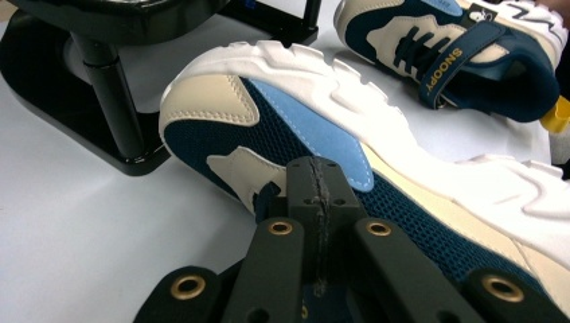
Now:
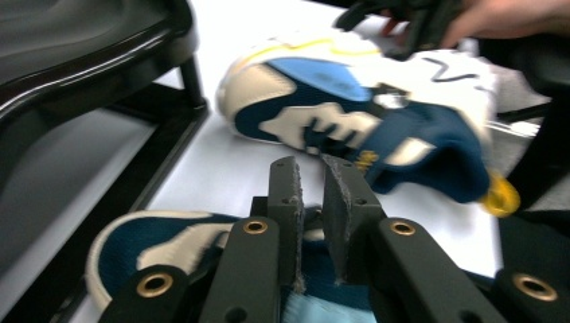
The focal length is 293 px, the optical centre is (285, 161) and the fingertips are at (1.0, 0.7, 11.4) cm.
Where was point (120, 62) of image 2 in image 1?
out of view
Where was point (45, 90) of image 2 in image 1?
out of view
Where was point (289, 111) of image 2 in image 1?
[396, 20]
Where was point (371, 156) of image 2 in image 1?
[458, 52]
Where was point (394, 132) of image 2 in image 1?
[482, 37]
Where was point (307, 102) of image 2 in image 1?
[412, 14]
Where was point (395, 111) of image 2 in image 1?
[486, 22]
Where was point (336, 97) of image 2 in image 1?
[437, 10]
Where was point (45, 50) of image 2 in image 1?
out of view
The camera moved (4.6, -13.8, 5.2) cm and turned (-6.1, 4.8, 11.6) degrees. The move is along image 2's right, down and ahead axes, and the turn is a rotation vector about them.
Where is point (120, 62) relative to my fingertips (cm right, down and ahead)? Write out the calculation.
Same point in image 1: out of view, so can't triangulate
Estimated depth ≈ 14.5 cm
Right of the camera ≈ -8.3 cm
Down from the camera ≈ -5.0 cm
Offset = (right, down, depth) − fingertips = (-8.3, -5.0, 14.5) − (1.0, 0.7, 11.4) = (-9.3, -5.7, 3.1) cm
Between the fingers? no
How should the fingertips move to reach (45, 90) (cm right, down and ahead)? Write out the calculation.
Same point in image 1: out of view, so can't triangulate
Estimated depth ≈ 12.4 cm
Right of the camera = (x − centre x) × depth ÷ focal length = (45 − 285) × 12.4 ÷ 293 = -10.2 cm
Down from the camera = (y − centre y) × depth ÷ focal length = (90 − 161) × 12.4 ÷ 293 = -3.0 cm
Offset = (right, down, depth) − fingertips = (-10.2, -3.0, 12.4) − (1.0, 0.7, 11.4) = (-11.2, -3.7, 1.0) cm
Between the fingers? no
